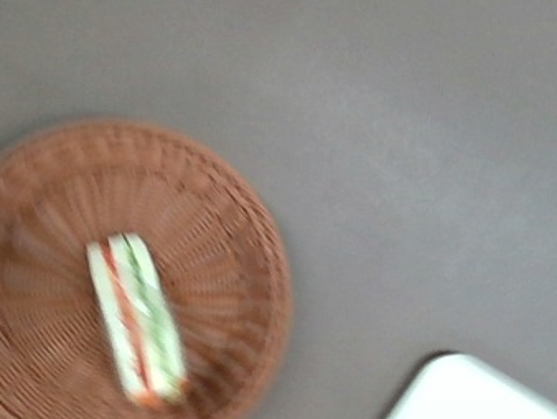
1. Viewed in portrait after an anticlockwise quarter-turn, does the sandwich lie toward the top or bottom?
bottom
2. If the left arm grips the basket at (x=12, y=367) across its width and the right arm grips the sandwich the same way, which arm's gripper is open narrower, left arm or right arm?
right arm
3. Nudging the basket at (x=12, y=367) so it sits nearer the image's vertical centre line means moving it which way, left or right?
right
